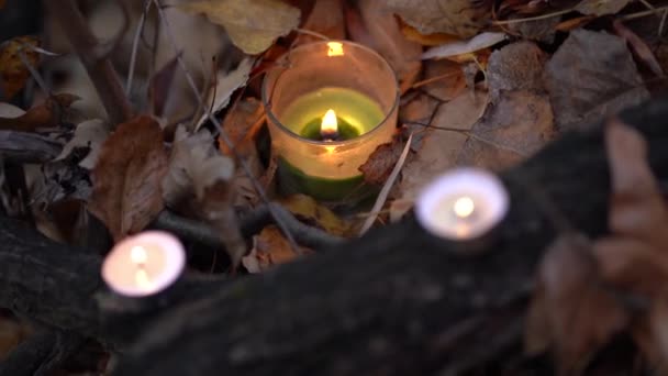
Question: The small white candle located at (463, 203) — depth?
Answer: 0.470 m

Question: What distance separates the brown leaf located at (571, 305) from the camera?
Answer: 0.451 m

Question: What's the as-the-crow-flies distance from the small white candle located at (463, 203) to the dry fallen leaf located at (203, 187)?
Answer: 0.135 m

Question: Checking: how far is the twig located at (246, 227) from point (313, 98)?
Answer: 0.158 m

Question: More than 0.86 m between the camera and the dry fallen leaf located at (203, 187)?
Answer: no

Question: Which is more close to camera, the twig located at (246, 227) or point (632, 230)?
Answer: point (632, 230)

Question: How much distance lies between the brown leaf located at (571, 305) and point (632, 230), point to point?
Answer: 0.036 m

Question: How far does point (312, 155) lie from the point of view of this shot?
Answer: 0.659 m

